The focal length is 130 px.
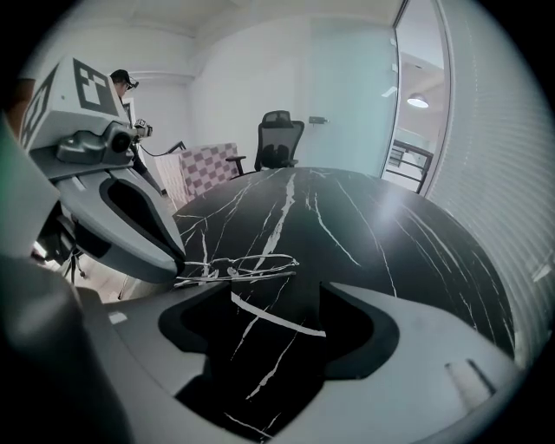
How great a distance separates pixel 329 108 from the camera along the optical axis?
1.114 m

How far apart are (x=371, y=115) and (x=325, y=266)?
1704 millimetres

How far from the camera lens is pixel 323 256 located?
0.157 metres

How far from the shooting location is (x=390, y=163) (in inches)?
54.84

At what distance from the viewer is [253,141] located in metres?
1.637

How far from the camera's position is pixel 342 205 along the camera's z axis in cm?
25.8

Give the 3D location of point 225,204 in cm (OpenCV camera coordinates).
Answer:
(-11.0, -3.3, 26.4)

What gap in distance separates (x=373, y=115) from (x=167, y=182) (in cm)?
224.7

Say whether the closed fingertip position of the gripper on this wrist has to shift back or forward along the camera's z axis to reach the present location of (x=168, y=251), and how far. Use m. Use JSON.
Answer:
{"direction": "back", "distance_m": 0.030}

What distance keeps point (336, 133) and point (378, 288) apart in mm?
1610

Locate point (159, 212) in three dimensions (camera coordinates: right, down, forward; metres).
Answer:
(-0.109, -0.007, 0.097)

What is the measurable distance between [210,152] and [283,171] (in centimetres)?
91.9

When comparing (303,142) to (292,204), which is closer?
(292,204)

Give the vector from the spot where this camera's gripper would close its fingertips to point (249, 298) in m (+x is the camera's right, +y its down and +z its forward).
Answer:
(-0.020, 0.024, 0.009)

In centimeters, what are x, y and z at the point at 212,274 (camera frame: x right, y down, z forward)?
(-7.4, 6.2, 13.4)

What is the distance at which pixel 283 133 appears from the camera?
47.73 inches

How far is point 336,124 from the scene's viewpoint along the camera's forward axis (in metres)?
1.179

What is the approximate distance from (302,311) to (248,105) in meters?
2.096

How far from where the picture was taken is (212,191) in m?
0.322

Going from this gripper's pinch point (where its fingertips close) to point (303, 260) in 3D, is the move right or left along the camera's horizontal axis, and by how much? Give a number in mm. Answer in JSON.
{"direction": "right", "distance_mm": 39}

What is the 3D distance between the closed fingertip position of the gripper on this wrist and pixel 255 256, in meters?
0.056

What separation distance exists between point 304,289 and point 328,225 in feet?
0.389

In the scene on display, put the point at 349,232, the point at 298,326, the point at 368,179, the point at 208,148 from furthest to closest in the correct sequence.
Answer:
1. the point at 208,148
2. the point at 368,179
3. the point at 349,232
4. the point at 298,326

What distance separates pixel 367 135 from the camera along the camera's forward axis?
1.111m

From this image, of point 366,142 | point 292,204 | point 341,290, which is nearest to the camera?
point 341,290

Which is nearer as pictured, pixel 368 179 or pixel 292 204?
pixel 292 204

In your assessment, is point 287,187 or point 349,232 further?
point 287,187
